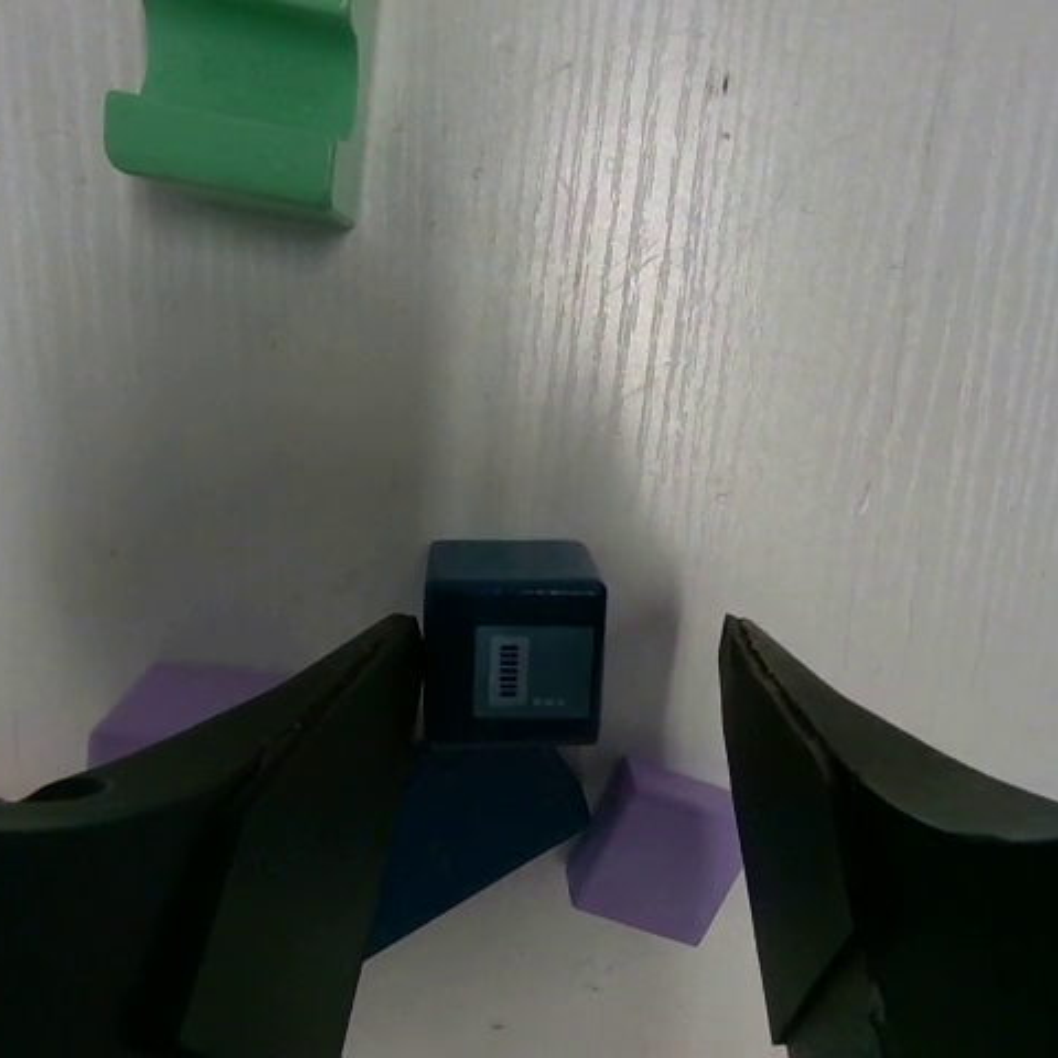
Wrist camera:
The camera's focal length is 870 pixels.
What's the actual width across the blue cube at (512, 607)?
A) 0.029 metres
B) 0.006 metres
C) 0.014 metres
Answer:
A
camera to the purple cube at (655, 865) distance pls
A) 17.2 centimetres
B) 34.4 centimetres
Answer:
A
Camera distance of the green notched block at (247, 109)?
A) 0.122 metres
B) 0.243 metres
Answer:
A
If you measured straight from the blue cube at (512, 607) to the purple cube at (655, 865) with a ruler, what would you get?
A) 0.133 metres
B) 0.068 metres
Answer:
B
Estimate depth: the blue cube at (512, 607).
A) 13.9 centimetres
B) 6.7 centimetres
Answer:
A
